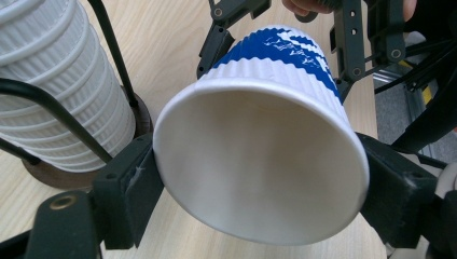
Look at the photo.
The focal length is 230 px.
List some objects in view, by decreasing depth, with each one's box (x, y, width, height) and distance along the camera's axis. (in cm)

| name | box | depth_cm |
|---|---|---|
| black wire cup holder | [0, 0, 153, 189] | 18.9 |
| stack of white cups | [0, 0, 135, 173] | 10.1 |

